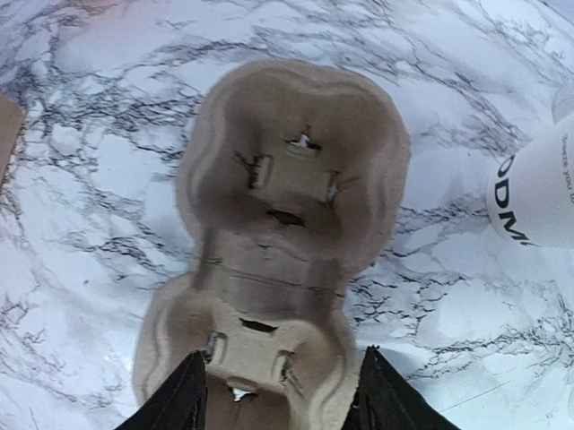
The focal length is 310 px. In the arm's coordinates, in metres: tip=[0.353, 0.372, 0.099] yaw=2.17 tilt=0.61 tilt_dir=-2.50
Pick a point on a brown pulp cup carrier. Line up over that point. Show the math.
Brown pulp cup carrier: at (290, 187)
Where the gripper would land: (285, 323)
Error right in the image ≈ 0.003 m
Error up in the image ≈ 0.078 m
Image right, in the arm's axes = (cos(yaw), sin(yaw)) = (cos(2.17), sin(2.17)) = (-0.564, 0.826)
Image up, in the arm's axes = (-sin(yaw), cos(yaw)) = (-0.826, -0.564)
Move = error right * image right + error up * image up = 0.003 * (-0.564, 0.826) + 0.078 * (-0.826, -0.564) = (-0.066, -0.042) m
Target = tip + move = (0.353, 0.372) + (-0.066, -0.042) = (0.287, 0.330) m
Distance to move = sqrt((-0.066)^2 + (-0.042)^2) = 0.078 m
Lined up before moving (within 0.02 m)? 0.078 >= 0.02, so no
